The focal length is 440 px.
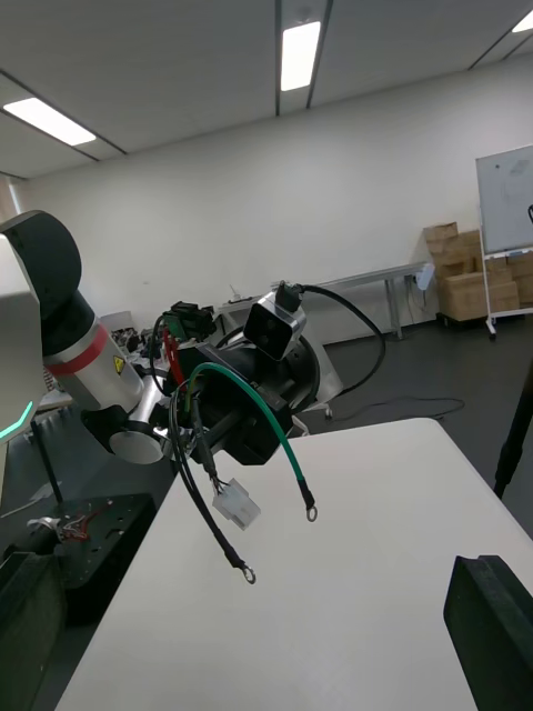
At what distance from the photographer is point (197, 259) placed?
16.182ft

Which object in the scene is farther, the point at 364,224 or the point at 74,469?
the point at 364,224

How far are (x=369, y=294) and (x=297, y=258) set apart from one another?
3.019 ft

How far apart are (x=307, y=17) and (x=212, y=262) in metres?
2.489

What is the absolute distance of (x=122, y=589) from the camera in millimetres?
800

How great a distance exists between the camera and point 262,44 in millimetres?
3179

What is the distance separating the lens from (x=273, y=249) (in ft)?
15.854

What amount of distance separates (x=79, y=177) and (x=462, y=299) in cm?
437.8

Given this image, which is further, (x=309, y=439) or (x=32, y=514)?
(x=32, y=514)

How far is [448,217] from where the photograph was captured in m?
4.622

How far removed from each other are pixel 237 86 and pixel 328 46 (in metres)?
0.816

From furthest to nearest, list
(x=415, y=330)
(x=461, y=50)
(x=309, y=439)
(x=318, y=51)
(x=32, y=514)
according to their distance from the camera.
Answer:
(x=415, y=330), (x=461, y=50), (x=318, y=51), (x=32, y=514), (x=309, y=439)

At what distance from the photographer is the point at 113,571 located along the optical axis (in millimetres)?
1831

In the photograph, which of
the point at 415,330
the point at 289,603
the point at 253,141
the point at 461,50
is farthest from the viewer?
the point at 415,330

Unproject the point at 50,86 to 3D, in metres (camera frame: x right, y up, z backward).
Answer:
(-1.542, 1.991, -3.173)

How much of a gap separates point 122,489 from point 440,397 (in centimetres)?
228.7

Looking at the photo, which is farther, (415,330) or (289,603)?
(415,330)

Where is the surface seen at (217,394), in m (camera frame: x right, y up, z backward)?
(-0.037, -0.032, -0.371)

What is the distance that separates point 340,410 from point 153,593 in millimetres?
2706

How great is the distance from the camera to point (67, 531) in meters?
1.941

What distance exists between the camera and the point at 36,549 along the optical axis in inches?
67.59

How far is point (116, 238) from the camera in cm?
497.4

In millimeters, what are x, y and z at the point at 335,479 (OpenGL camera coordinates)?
(173, -282, -1002)
